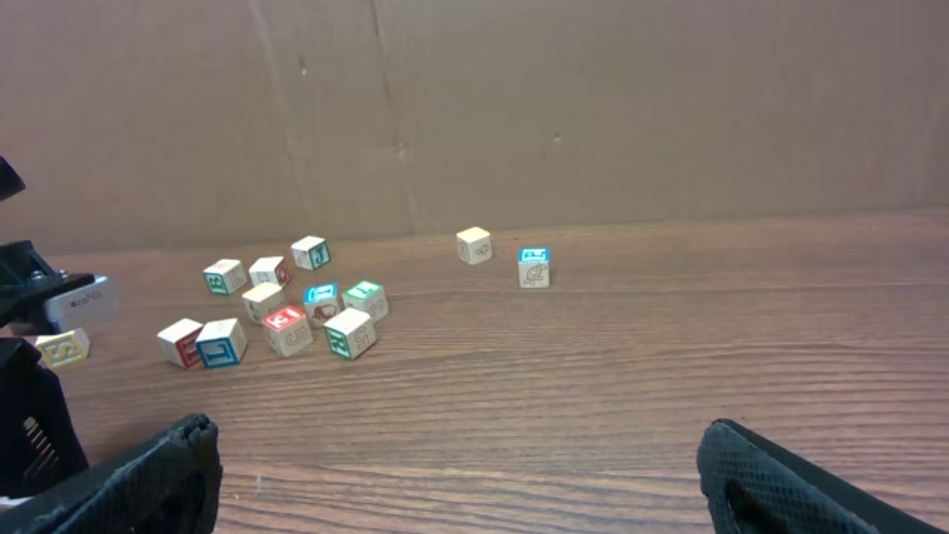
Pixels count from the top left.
**Question:** The cream cube seen at (350, 331) right of hand?
**Answer:** No.

**Question:** If the gripper wants to steer clear of the red-printed wooden cube seen at (288, 325), which way should it move laterally?
**Answer:** Right.

**Question:** Moving 130 millimeters along the pointing direction, do the gripper's fingertips undershoot the red-printed wooden cube seen at (288, 325)?
**Answer:** Yes.

**Question:** For alignment with the gripper, which side of the frame should the whitish cube seen at (364, 297) be shifted toward?
**Answer:** Right.

